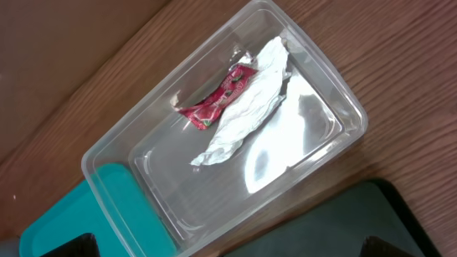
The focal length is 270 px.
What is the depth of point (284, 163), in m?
0.39
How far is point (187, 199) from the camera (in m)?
0.43
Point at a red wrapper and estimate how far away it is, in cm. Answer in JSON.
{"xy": [202, 113], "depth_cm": 39.2}
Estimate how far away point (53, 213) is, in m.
0.51
